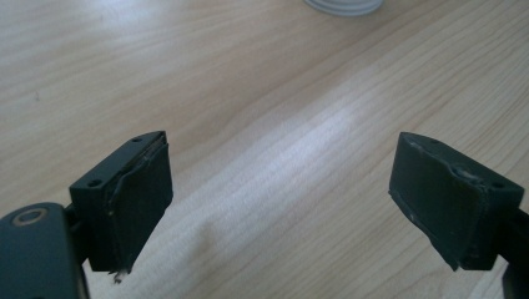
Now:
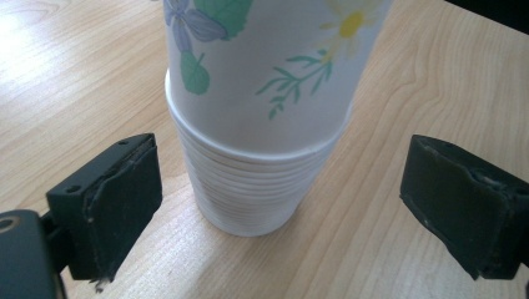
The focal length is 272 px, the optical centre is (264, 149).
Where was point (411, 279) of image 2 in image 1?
[469, 62]
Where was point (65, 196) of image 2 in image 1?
on the gripper
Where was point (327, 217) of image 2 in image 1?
[402, 15]
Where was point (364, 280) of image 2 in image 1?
[425, 53]
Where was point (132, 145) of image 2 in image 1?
on the gripper
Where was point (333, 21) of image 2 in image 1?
out of view
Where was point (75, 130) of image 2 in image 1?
out of view
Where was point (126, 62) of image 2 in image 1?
out of view
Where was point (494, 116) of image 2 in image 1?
out of view
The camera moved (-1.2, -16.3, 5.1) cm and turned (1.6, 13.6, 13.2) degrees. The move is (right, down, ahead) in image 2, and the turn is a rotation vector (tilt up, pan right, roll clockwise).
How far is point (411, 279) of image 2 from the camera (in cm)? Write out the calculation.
Match in image 1: (469, 62)
Lens distortion: small
Without the rotation = (469, 62) rotated by (-1.6, -13.6, -13.2) degrees = (361, 49)
Disparity in y = 49 - 279 = -230 px
Pixels from centre = 49 - 149 = -100 px
Depth = (focal length * move down - pixels from centre * move ahead) / disparity = (272 * (-16.3) - (-100) * 5.1) / (-230) = (-4433.6 - (-510)) / (-230) = -3923.6 / (-230) = 17.1 cm
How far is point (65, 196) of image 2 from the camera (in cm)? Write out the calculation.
Match in image 1: it moves with the camera, so can't triangulate
Depth by eye: about 6.1 cm
